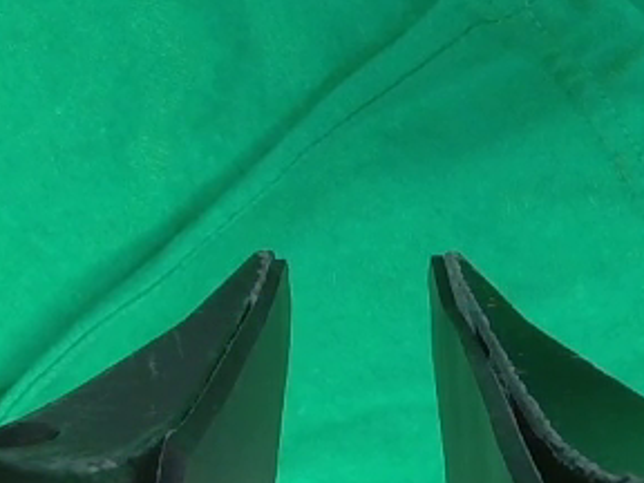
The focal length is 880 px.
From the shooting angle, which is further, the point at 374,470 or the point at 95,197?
the point at 374,470

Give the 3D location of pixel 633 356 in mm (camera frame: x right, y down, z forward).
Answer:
(73, 27, 205)

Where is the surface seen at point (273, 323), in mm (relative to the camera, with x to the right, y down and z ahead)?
(-7, 11, 123)

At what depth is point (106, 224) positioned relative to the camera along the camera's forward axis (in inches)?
7.83

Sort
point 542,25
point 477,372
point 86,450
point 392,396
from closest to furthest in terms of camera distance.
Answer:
point 86,450 → point 477,372 → point 542,25 → point 392,396

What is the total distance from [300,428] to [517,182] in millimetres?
91

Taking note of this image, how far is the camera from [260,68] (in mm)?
171

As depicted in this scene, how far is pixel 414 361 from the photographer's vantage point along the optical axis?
214 mm

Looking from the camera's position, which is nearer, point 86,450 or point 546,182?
point 86,450

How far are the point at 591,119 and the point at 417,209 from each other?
41 millimetres

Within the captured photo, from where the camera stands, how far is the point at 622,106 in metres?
0.161

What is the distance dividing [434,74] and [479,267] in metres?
0.049

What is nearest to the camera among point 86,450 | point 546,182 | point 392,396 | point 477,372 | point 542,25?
point 86,450

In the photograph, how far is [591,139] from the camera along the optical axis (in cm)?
16.8

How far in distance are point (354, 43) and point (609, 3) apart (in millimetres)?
48

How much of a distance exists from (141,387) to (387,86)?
94mm

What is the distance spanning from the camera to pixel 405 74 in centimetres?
16.5

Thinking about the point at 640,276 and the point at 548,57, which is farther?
the point at 640,276

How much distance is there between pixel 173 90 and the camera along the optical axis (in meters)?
0.176

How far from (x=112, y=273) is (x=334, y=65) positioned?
0.249 feet

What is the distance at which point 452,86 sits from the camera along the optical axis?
0.165m

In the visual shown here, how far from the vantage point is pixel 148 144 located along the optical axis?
0.604ft

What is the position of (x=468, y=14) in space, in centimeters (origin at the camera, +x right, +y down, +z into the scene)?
(2.6, -4.1, 15.5)
